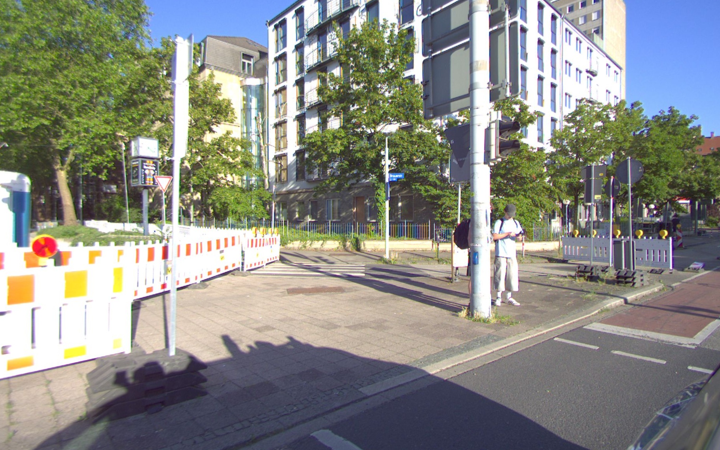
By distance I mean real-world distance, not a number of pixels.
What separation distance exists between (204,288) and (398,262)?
8701 millimetres

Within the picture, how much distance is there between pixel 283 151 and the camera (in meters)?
33.3

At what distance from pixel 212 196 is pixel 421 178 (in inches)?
470

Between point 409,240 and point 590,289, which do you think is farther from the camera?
point 409,240

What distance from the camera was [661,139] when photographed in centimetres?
2673

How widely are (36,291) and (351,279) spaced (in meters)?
7.20

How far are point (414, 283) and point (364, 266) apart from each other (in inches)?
174

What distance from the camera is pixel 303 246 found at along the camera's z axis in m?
19.6

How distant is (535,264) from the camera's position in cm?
1503

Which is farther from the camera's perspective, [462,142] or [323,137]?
[323,137]

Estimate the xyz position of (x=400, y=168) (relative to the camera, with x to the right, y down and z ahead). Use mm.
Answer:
(1983, -2690, 19231)

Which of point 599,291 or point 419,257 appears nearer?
point 599,291

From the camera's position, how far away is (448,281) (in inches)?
382

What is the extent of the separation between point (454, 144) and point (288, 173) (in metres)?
27.1

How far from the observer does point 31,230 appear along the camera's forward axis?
8.03m

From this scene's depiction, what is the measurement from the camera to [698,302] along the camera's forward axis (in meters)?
7.67

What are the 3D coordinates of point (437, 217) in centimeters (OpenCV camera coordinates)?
(396, -37, 2020)

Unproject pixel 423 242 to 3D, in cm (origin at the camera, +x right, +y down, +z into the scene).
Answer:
(307, 82, 1899)

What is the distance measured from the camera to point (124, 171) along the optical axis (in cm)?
2382

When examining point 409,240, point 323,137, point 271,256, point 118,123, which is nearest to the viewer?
point 271,256

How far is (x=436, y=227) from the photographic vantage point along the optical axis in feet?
71.9

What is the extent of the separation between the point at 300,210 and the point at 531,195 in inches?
688

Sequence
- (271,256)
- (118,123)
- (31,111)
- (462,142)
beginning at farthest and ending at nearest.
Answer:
(31,111) → (118,123) → (271,256) → (462,142)
